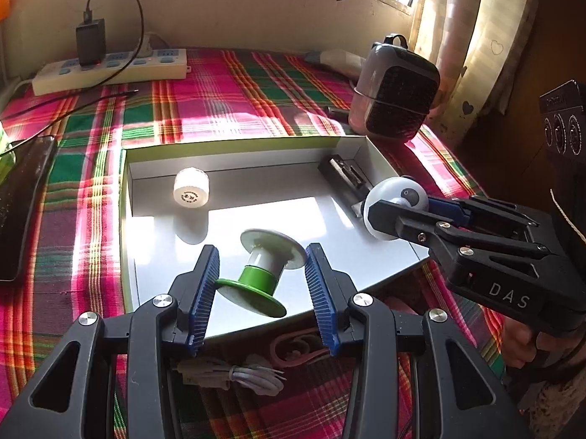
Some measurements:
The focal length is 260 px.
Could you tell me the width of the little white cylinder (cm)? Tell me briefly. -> Width-wise, the little white cylinder comes in at 2.7 cm.
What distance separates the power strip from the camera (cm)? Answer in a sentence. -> In this image, the depth of the power strip is roughly 29.7 cm.
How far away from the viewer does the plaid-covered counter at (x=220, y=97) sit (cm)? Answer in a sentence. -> The range from the camera to the plaid-covered counter is 33.1 cm.
